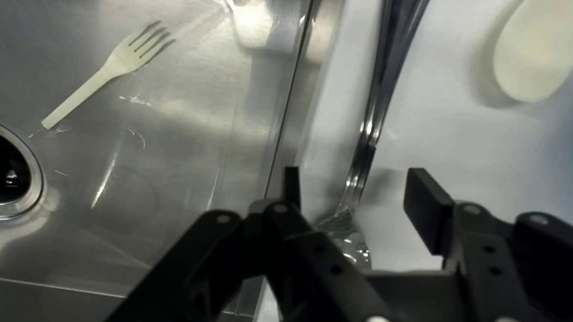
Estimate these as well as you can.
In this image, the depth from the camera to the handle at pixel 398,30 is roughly 15.0 cm.
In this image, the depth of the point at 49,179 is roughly 37.0 cm.
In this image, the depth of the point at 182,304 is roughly 8.4 cm.
